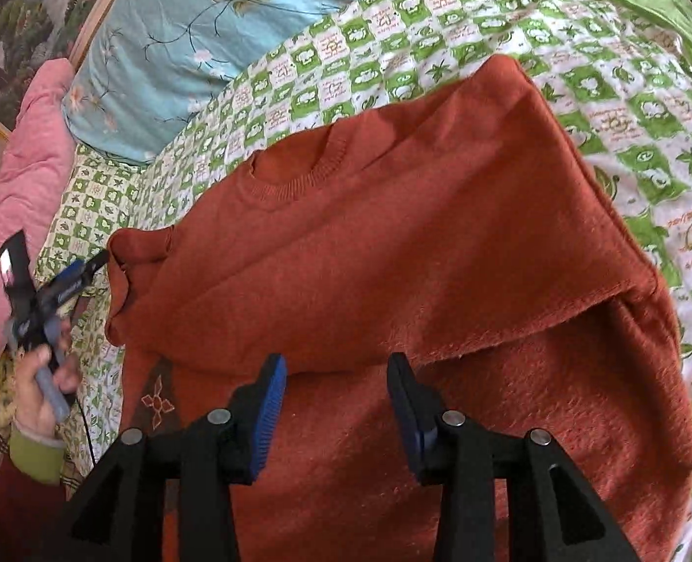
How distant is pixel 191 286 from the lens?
282mm

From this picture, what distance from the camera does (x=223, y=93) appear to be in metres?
0.42

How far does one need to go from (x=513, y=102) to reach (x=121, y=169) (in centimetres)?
80.3

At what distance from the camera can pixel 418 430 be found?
0.242 ft

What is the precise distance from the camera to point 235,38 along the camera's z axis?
0.34 meters

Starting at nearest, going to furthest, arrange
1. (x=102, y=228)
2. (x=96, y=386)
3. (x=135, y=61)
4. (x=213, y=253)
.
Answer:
(x=213, y=253)
(x=135, y=61)
(x=96, y=386)
(x=102, y=228)

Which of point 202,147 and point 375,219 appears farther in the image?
point 202,147

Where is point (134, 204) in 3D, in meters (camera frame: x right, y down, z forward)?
(-0.495, -0.181, 0.567)

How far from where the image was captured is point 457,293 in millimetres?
138

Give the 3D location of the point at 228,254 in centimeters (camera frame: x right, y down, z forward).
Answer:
(-11.3, -2.6, 27.4)

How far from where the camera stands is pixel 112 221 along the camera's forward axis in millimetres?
552

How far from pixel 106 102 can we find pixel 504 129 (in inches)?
27.85

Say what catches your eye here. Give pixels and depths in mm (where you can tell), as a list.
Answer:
- rust-orange sweater (387, 254): 181 mm
- green-checked quilt (657, 121)

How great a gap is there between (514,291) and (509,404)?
0.156ft

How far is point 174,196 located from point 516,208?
51.2cm

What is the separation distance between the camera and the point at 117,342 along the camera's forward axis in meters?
0.35

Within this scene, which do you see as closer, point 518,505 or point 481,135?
point 518,505

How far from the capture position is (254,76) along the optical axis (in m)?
0.38
